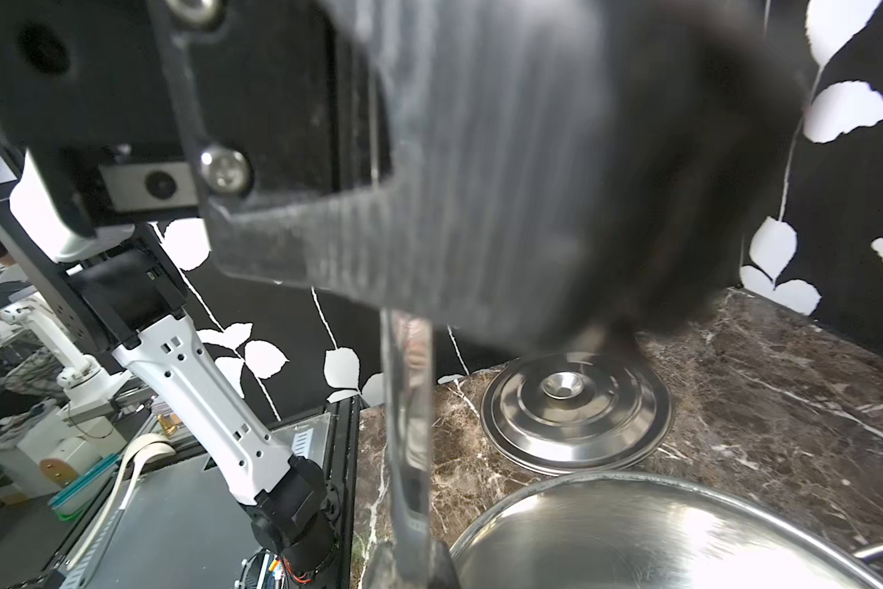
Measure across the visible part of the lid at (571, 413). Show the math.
Real size ≈ 25.8 cm
Edges: (482, 428), (670, 397)
Size in pixels = √((670 - 482)² + (428 - 397)²) = 191 px
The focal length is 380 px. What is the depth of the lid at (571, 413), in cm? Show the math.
Distance from the camera = focal length × real size / size in pixels = 380 × 25.8 / 191 = 51.3 cm
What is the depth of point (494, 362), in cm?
73.0
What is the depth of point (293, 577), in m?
0.461
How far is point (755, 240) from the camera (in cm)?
61.0
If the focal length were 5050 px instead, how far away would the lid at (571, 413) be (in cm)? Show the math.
Distance from the camera = focal length × real size / size in pixels = 5050 × 25.8 / 191 = 682.1 cm
